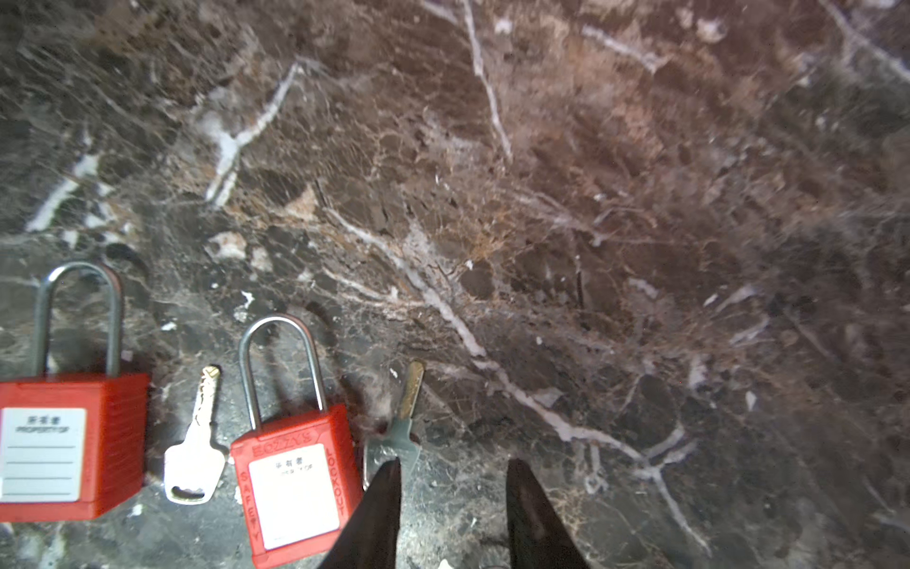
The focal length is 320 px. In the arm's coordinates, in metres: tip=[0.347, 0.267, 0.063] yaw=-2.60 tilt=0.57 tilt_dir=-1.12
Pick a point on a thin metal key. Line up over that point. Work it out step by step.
Thin metal key: pixel (194, 461)
Going straight down, the gripper lands at: (441, 424)
Offset right in the picture ≈ -0.104 m
Offset up in the picture ≈ -0.012 m
Picture right, in the arm's axes = (cos(yaw), sin(yaw)) = (cos(-2.60), sin(-2.60)) = (-0.857, -0.516)
Picture up, in the arm's axes = (-sin(yaw), cos(yaw)) = (0.516, -0.857)
Move = offset right * picture right + offset up * picture up = -0.104 * (-0.857, -0.516) + (-0.012) * (0.516, -0.857) = (0.083, 0.064) m
Target = tip + move = (0.347, 0.267) + (0.083, 0.064) = (0.430, 0.331) m
Distance to move = sqrt(0.083^2 + 0.064^2) = 0.105 m
Lined up already (within 0.02 m)? 0.105 >= 0.02, so no
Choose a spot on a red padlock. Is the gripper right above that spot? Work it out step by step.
Red padlock: pixel (298, 479)
Going straight down, the gripper lands at: (441, 424)
Offset right in the picture ≈ -0.054 m
Offset up in the picture ≈ -0.013 m
Picture right, in the arm's axes = (cos(yaw), sin(yaw)) = (cos(-2.60), sin(-2.60)) = (-0.857, -0.516)
Picture up, in the arm's axes = (-sin(yaw), cos(yaw)) = (0.516, -0.857)
Move = offset right * picture right + offset up * picture up = -0.054 * (-0.857, -0.516) + (-0.013) * (0.516, -0.857) = (0.040, 0.039) m
Target = tip + move = (0.347, 0.267) + (0.040, 0.039) = (0.387, 0.306) m
Distance to move = sqrt(0.040^2 + 0.039^2) = 0.056 m
Lined up (within 0.02 m)? 0.056 >= 0.02, so no
